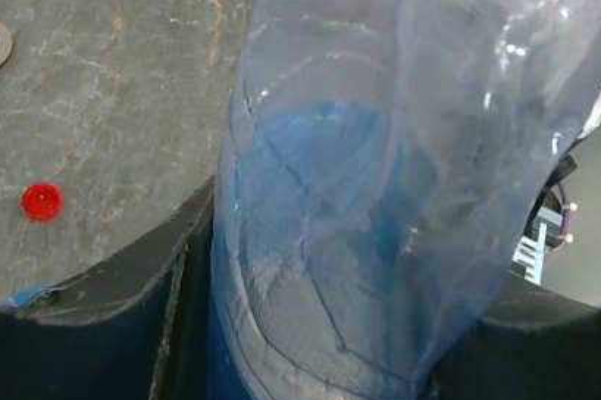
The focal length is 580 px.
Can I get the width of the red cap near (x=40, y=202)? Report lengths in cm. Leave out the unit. 3.1
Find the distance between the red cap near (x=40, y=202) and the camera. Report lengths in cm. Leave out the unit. 47.3
